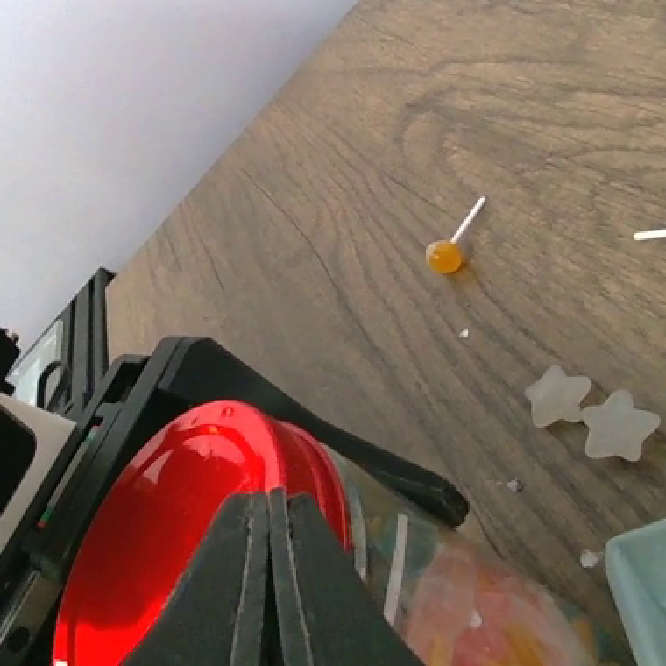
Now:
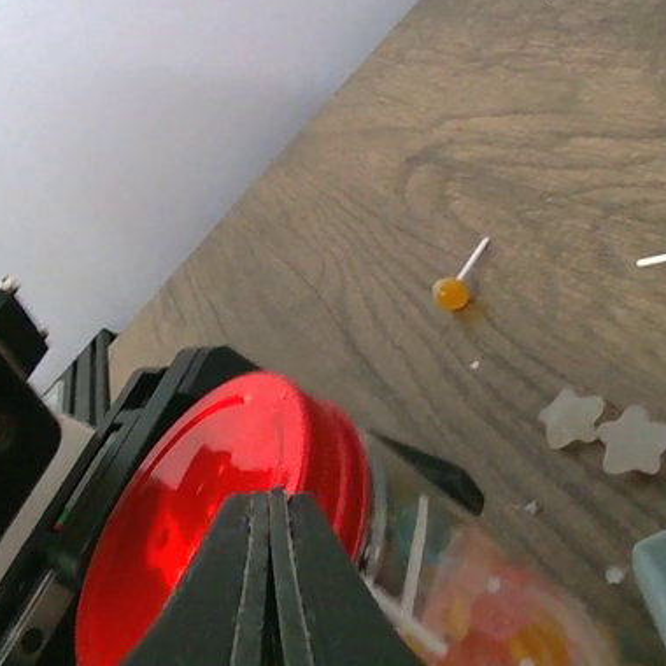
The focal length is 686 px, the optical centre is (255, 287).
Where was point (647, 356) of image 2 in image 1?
[637, 337]
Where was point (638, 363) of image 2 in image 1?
[628, 343]
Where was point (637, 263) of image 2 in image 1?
[634, 236]
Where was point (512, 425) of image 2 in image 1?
[498, 398]
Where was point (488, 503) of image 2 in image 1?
[470, 477]
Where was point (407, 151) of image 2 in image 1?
[407, 96]
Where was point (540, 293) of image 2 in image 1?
[534, 261]
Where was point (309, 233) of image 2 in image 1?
[305, 180]
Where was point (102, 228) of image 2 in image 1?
[97, 168]
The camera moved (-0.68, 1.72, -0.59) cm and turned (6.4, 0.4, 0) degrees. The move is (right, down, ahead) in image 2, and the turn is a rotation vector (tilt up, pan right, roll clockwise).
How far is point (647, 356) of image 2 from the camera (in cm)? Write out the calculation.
Same point in image 1: (637, 337)
Lens distortion: small
With the camera's turn undone = (637, 337) rotated by (-6.4, -0.4, 0) degrees = (636, 415)
Shift in y = 415 − 356 = 59 px
Pixels from centre = 415 − 287 = 128 px
Depth = (focal length × move down − pixels from centre × move ahead) ÷ shift = (686 × 1.72 − 128 × (-0.59)) ÷ 59 = (1179.92 − (-75.52)) ÷ 59 = 1255.44 ÷ 59 = 21.3 cm
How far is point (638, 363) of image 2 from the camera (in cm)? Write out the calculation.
Same point in image 1: (628, 343)
Lens distortion: small
With the camera's turn undone = (628, 343) rotated by (-6.4, -0.4, 0) degrees = (628, 421)
Shift in y = 421 − 363 = 58 px
Pixels from centre = 421 − 287 = 134 px
Depth = (focal length × move down − pixels from centre × move ahead) ÷ shift = (686 × 1.72 − 134 × (-0.59)) ÷ 58 = (1179.92 − (-79.06)) ÷ 58 = 1258.98 ÷ 58 = 21.7 cm
